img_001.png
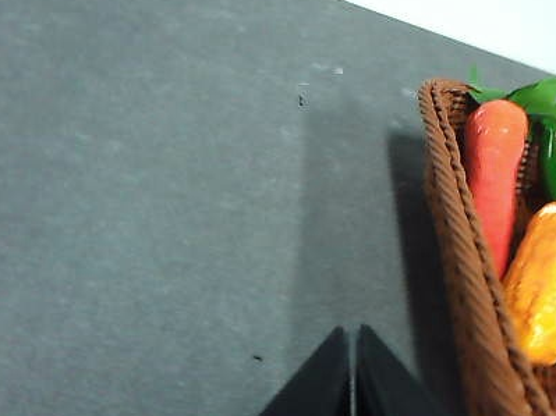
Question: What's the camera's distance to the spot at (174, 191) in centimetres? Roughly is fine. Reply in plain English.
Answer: Relative to the camera, the spot at (174, 191) sits at a depth of 35 centimeters.

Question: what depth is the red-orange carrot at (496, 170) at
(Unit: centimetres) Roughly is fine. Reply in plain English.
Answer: The red-orange carrot at (496, 170) is at a depth of 36 centimeters.

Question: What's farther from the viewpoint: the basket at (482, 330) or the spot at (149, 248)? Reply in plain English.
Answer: As for the basket at (482, 330) and the spot at (149, 248), the farther away is the spot at (149, 248).

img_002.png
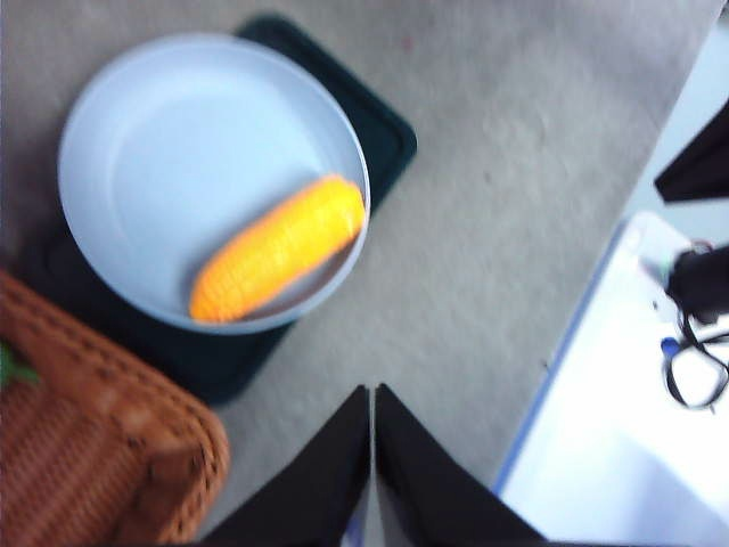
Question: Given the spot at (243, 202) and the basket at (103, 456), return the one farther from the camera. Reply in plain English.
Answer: Ranking the spot at (243, 202) and the basket at (103, 456) by depth, the farther comes out as the spot at (243, 202).

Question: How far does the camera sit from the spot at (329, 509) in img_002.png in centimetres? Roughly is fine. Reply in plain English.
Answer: Relative to the camera, the spot at (329, 509) in img_002.png sits at a depth of 7 centimeters.

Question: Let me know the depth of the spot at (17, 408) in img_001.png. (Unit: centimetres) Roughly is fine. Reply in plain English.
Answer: The spot at (17, 408) in img_001.png has a depth from the camera of 23 centimeters.

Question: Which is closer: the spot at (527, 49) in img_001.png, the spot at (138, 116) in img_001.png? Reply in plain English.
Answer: Depth-wise, of the spot at (527, 49) in img_001.png and the spot at (138, 116) in img_001.png, the nearer is the spot at (138, 116) in img_001.png.

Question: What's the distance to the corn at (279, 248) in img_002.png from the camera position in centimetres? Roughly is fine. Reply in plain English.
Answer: The camera depth at the corn at (279, 248) in img_002.png is 34 centimeters.

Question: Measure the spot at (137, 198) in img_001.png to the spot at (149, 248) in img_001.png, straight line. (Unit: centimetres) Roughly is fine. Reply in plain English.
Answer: The segment joining the spot at (137, 198) in img_001.png and the spot at (149, 248) in img_001.png has a length of 4 centimeters.

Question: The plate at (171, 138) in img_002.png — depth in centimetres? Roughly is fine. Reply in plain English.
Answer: By my estimate, the plate at (171, 138) in img_002.png is 38 centimeters from the camera.

